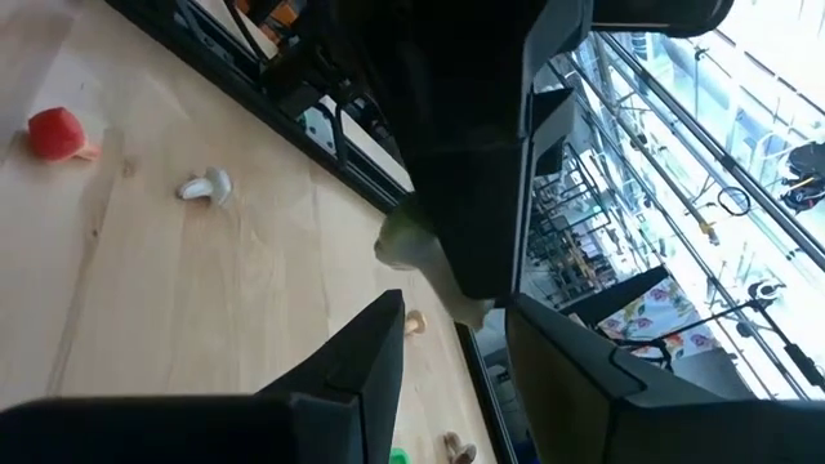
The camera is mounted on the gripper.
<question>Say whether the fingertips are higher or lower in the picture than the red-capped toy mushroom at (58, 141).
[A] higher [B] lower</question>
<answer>B</answer>
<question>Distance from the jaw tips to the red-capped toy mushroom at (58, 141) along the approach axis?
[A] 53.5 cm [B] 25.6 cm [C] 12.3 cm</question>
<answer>C</answer>
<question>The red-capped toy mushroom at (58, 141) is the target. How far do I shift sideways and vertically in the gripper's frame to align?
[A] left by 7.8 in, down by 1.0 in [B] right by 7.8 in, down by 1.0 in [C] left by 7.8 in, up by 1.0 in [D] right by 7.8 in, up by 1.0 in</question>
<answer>C</answer>
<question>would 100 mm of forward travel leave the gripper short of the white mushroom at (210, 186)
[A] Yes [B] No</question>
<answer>A</answer>
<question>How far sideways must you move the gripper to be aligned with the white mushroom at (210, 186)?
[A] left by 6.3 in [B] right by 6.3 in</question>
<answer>A</answer>
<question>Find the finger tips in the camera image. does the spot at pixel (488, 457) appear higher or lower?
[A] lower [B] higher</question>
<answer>A</answer>
